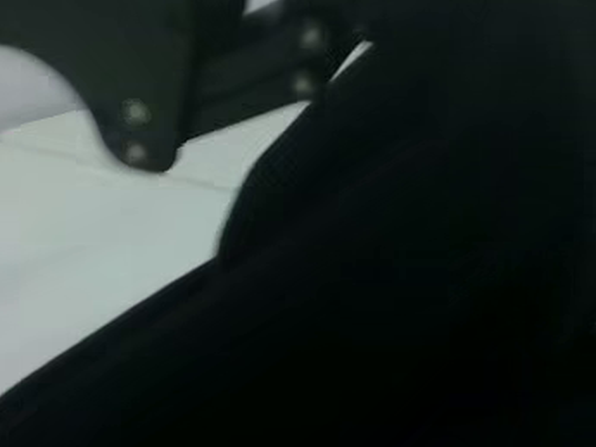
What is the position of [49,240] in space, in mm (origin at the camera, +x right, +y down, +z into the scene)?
(-141, 10, 588)

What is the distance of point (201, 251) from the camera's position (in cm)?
55.0

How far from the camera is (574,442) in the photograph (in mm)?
338

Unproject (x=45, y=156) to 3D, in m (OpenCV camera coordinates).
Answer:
(-0.191, -0.051, 0.787)

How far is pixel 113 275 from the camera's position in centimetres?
52.4

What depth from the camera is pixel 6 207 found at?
0.662m

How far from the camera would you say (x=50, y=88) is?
3.068 feet

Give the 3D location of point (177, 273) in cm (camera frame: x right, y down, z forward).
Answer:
(-6.0, 2.5, 52.0)

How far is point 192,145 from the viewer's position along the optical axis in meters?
0.779

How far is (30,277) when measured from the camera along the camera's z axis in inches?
20.92

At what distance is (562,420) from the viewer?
35.3 cm

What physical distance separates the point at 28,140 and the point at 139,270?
352 mm

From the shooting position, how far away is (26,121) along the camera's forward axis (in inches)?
36.22
